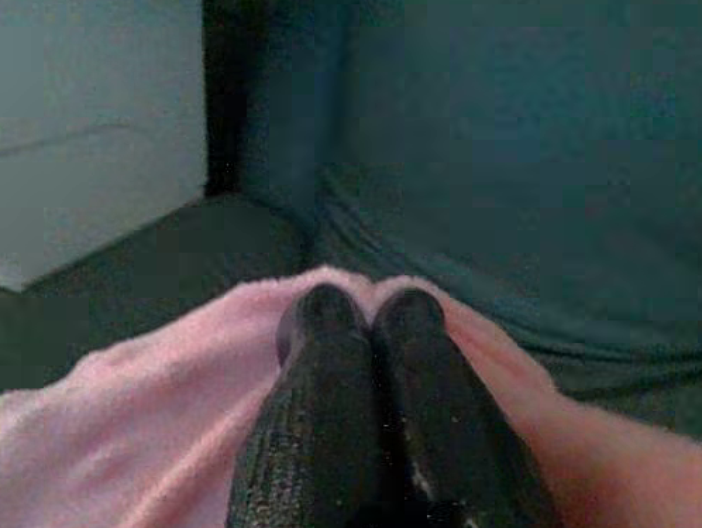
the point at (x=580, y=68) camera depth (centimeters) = 53
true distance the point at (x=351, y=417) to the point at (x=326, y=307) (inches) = 1
